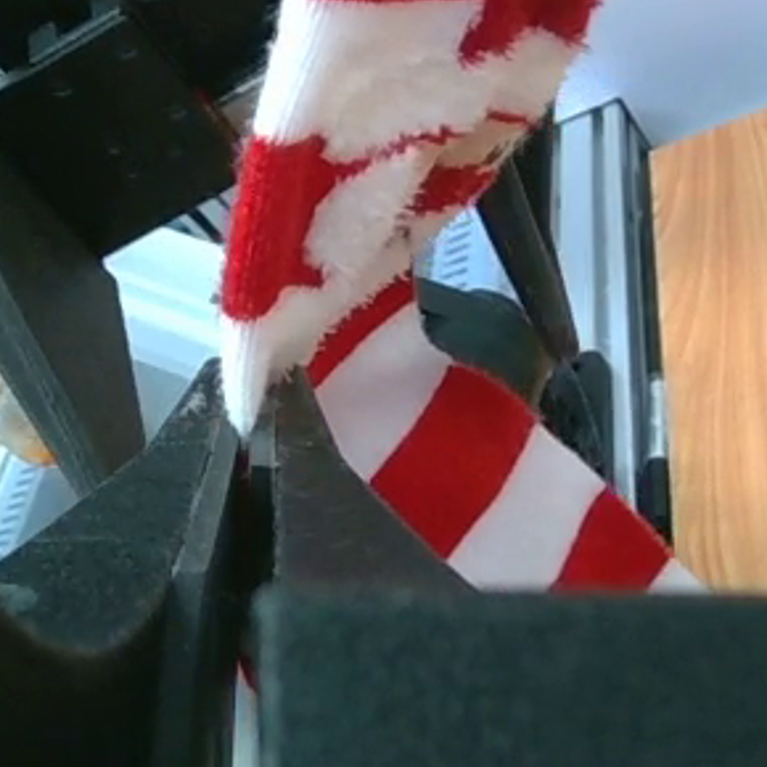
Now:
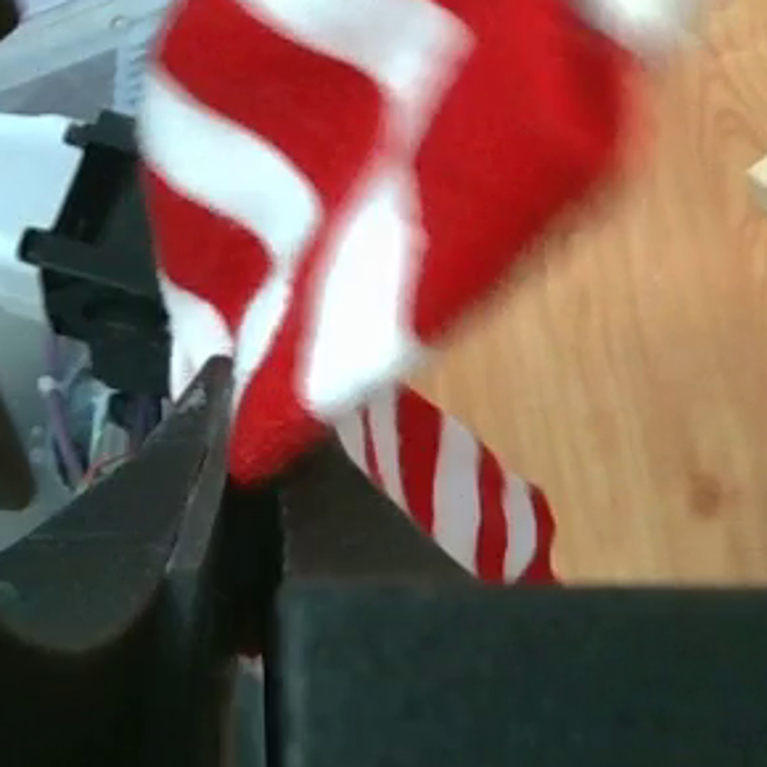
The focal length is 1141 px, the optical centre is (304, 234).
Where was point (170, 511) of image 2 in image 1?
on the gripper
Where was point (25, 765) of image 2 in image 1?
on the gripper
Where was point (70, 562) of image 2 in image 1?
on the gripper
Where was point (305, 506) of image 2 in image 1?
on the gripper
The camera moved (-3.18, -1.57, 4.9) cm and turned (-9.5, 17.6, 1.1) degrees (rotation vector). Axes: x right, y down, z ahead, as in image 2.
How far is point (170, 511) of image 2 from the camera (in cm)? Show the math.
Match in image 1: it moves with the camera, so can't triangulate
Depth by eye ≈ 9.1 cm
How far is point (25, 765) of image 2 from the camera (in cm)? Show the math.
Match in image 1: it moves with the camera, so can't triangulate
Depth by eye ≈ 4.3 cm
